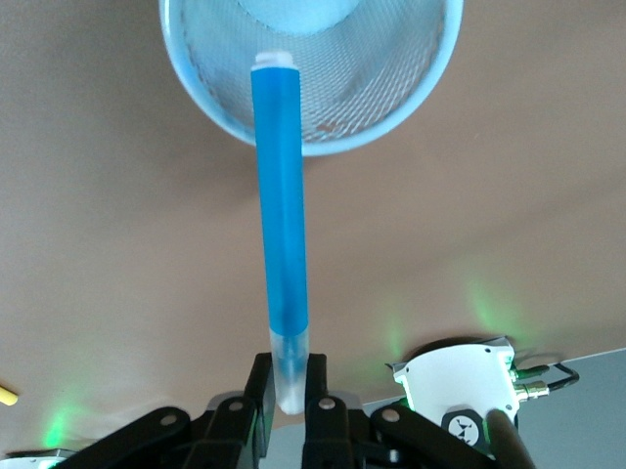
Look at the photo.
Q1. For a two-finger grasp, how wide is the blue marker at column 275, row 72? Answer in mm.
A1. 14 mm

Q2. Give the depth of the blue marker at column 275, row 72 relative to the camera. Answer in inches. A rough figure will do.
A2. 4 in

